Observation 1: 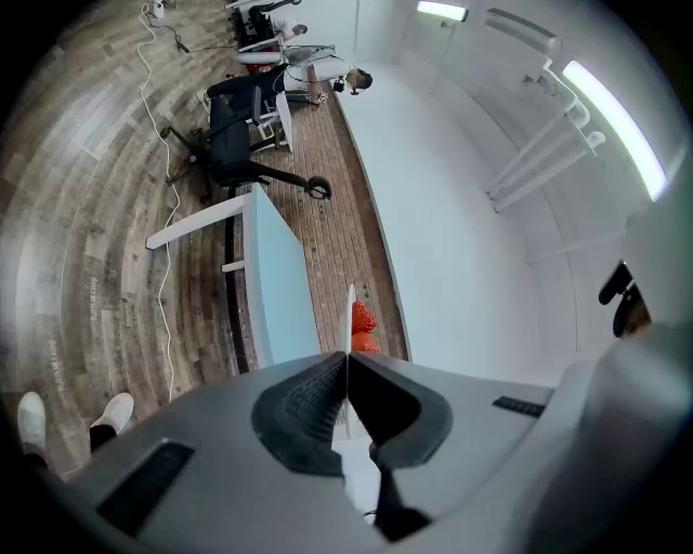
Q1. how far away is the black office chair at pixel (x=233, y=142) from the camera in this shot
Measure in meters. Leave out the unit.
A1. 0.73

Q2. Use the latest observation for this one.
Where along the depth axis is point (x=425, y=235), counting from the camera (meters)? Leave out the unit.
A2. 1.20

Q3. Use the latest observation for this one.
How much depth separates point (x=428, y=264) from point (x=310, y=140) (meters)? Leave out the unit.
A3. 0.34

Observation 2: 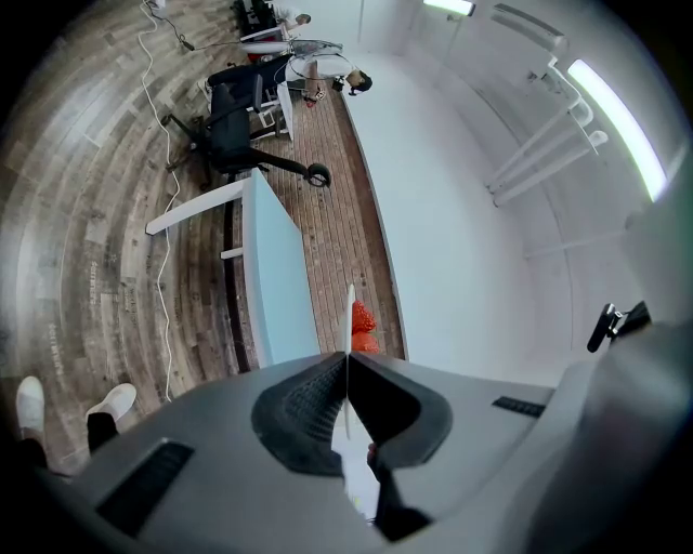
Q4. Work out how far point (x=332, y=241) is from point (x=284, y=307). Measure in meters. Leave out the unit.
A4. 0.77

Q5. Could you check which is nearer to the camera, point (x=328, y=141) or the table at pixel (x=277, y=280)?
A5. table at pixel (x=277, y=280)

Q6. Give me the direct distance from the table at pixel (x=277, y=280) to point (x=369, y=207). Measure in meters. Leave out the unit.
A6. 1.03

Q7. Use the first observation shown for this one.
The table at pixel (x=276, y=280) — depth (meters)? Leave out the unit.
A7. 0.61

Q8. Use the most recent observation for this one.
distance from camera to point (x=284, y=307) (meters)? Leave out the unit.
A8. 0.62

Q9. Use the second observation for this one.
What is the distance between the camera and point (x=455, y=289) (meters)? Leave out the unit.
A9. 1.11

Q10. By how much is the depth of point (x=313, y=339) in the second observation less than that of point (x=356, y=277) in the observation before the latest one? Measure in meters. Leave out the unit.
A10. 0.26

